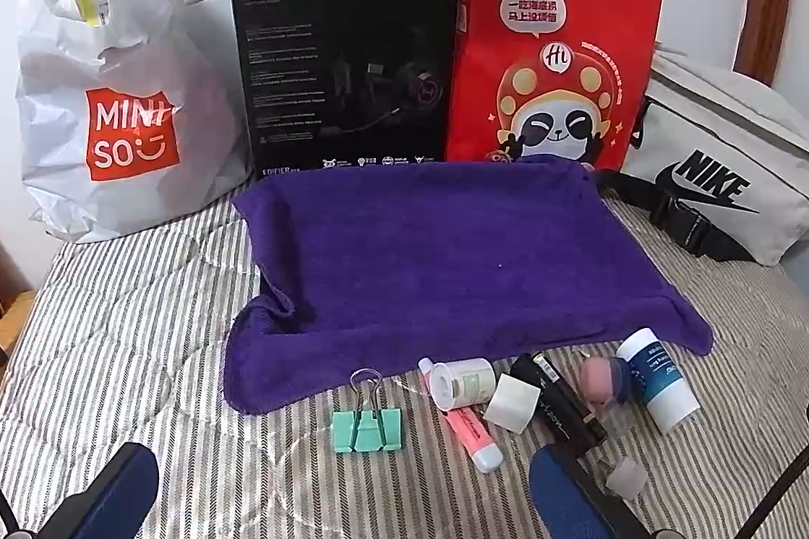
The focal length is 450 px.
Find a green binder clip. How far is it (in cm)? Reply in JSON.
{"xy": [374, 429], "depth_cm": 26.5}
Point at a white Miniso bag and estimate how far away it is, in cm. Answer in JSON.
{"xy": [133, 136], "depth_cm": 32.2}
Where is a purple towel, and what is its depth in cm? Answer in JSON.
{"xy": [382, 266], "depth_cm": 36.7}
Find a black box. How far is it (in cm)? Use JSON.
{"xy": [345, 50], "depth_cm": 36.2}
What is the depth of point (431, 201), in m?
0.422
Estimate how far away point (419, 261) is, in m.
0.369
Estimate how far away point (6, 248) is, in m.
0.572
